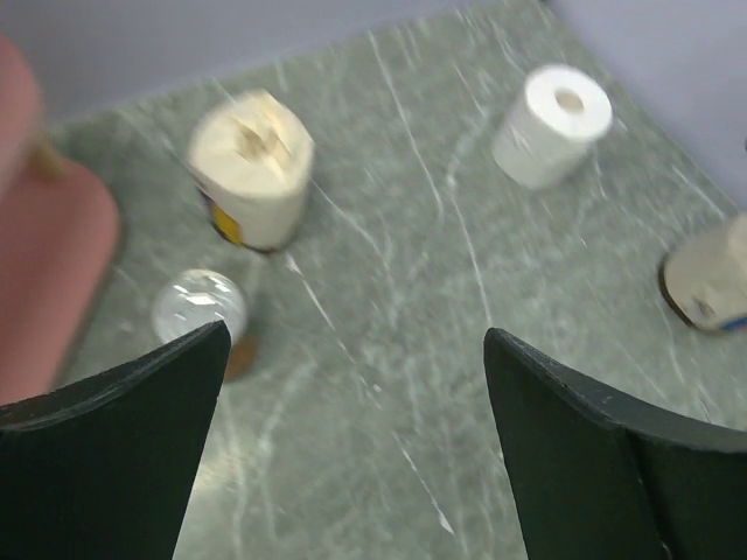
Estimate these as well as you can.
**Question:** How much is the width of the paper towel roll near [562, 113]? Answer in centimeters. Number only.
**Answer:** 10.4

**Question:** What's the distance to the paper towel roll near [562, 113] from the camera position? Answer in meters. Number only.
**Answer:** 0.523

